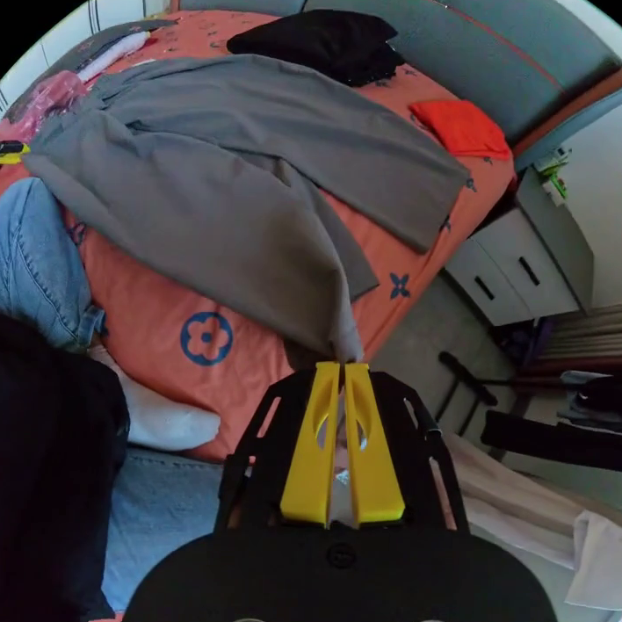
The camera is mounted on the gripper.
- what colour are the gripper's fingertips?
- They're yellow.
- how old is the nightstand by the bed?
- Can't tell its age from a photo.
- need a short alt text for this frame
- A gripper holds the edge of a pair of trousers spread out on a bed while a person in jeans sits alongside.
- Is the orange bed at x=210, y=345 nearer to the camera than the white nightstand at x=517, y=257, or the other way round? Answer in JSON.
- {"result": "orange bed"}
